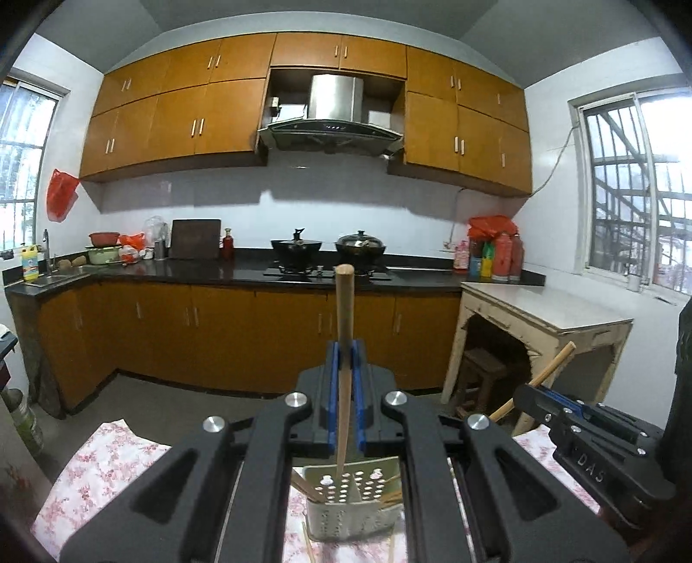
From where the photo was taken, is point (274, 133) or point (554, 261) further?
point (554, 261)

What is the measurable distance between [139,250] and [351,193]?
1.711m

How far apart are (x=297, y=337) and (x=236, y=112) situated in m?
1.403

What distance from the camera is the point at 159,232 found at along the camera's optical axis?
1.645 metres

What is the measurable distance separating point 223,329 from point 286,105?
162.5cm

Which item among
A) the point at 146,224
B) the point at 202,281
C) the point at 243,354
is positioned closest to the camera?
the point at 202,281

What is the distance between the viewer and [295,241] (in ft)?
4.833

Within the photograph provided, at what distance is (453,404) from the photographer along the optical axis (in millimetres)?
1448

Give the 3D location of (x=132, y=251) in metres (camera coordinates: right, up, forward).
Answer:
(-1.637, 0.241, 1.556)

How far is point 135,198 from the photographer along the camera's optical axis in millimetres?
1617

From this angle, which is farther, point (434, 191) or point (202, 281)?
point (434, 191)

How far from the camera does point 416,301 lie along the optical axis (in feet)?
4.745

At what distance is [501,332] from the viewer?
151.7 cm

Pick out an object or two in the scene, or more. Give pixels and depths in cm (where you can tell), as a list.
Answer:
- perforated metal holder (353, 505): 21.9 cm
- floral cloth (91, 477)

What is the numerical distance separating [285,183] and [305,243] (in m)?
0.600

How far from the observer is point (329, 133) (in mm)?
1353

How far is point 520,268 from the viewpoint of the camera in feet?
5.758

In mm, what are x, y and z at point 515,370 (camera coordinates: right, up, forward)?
(877, -453, 1111)
